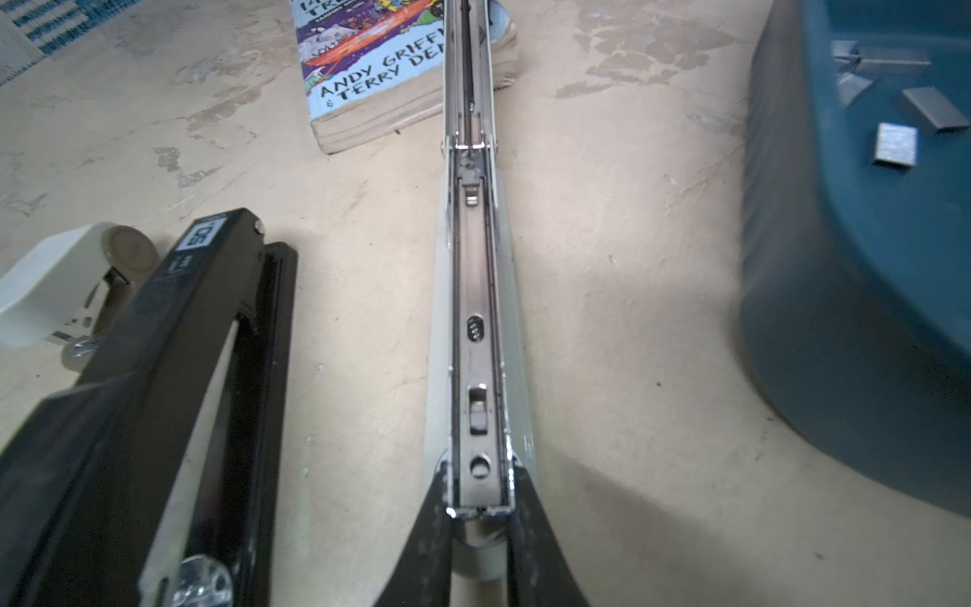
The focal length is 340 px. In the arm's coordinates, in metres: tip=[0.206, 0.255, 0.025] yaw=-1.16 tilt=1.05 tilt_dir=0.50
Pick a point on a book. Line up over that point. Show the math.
Book: at (372, 45)
Spot straight below the gripper: (476, 494)
Gap right in the picture: about -0.066 m
Gap up in the picture: about 0.241 m
Picture right, in the arm's axes = (cos(yaw), sin(yaw)) = (cos(-1.16), sin(-1.16)) = (0.399, -0.917)
Picture up, in the arm's axes = (-sin(yaw), cos(yaw)) = (0.917, 0.399)
Move = gap right * picture right + gap up * picture up = -0.066 * (0.399, -0.917) + 0.241 * (0.917, 0.399) = (0.195, 0.157) m
Goal = tip + move = (0.206, 0.255) + (0.195, 0.157) = (0.401, 0.412) m
Distance to move = sqrt(0.195^2 + 0.157^2) = 0.250 m
Lined up before moving (within 0.02 m)? 0.250 >= 0.02, so no
